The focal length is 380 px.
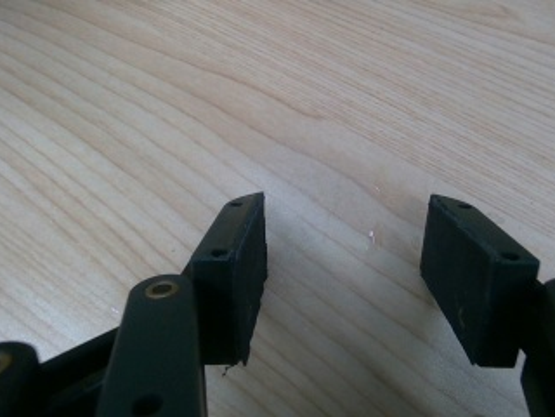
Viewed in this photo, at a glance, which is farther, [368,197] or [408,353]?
[368,197]

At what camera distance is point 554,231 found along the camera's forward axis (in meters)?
0.109

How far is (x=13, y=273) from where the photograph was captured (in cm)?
11.5

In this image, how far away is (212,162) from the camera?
128mm

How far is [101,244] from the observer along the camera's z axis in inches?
4.62

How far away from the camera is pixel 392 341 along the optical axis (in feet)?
0.323

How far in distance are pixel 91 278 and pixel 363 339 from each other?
79mm

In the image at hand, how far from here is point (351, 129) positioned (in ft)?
0.429

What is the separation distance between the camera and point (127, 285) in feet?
0.364

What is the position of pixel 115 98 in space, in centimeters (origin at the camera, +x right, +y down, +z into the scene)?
(-5.9, -4.1, 14.4)

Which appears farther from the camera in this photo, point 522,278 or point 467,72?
point 467,72

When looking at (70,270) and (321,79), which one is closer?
(70,270)

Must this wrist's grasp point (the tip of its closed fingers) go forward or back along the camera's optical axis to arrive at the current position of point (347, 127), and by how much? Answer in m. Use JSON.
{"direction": "forward", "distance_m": 0.020}

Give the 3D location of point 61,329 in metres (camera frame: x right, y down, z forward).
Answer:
(-0.058, 0.033, 0.107)

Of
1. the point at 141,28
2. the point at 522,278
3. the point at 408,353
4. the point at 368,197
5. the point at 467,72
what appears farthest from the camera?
the point at 141,28

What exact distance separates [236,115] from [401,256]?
0.246 feet

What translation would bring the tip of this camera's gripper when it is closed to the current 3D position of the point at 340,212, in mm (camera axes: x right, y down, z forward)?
(2, -5, 5)

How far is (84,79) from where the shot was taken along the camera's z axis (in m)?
0.149

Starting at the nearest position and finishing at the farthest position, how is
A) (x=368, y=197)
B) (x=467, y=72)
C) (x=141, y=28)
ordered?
(x=368, y=197), (x=467, y=72), (x=141, y=28)

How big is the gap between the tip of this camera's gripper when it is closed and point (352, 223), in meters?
0.007

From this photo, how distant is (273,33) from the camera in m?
0.155

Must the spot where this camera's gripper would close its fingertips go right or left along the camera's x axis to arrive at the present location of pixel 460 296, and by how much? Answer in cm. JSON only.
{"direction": "right", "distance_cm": 2.0}

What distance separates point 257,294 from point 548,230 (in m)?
0.091

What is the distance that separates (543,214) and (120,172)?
0.137m

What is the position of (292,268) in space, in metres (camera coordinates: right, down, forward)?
(0.005, 0.017, 0.110)

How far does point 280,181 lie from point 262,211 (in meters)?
0.029

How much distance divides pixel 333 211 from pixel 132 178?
6.6 cm
